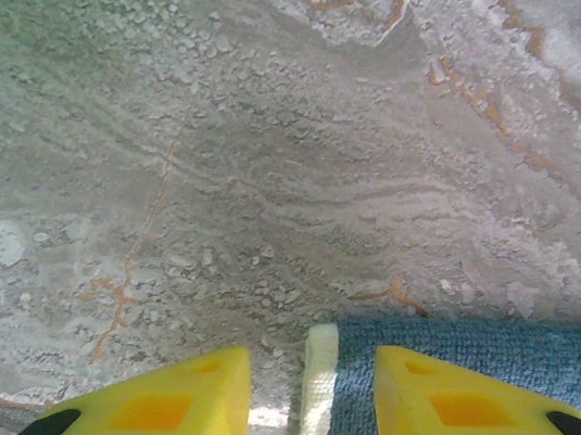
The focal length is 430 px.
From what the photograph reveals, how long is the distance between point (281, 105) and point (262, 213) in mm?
25

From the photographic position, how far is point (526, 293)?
0.11 m

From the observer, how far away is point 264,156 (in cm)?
9.7

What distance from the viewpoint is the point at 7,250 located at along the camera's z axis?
0.312 feet

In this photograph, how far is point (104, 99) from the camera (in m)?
0.09

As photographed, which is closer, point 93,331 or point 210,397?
point 210,397

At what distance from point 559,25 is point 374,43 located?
4.6cm

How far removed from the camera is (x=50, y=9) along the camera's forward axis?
0.09 m

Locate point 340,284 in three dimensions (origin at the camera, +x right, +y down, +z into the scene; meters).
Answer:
(0.012, 0.016, 0.104)

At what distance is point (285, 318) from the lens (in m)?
0.10

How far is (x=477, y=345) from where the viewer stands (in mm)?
102

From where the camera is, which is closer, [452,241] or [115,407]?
[115,407]

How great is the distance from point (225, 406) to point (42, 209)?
0.194ft

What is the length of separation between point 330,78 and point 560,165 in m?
0.06

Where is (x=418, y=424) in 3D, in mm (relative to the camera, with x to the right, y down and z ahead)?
(18, 30, 60)

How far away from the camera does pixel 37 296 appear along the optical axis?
97 millimetres

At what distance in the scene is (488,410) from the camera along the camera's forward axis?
0.225 ft

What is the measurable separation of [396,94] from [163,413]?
0.265ft

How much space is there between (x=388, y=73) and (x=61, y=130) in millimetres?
73

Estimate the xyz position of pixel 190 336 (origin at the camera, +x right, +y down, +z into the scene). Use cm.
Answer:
(-2.4, 2.8, 10.2)
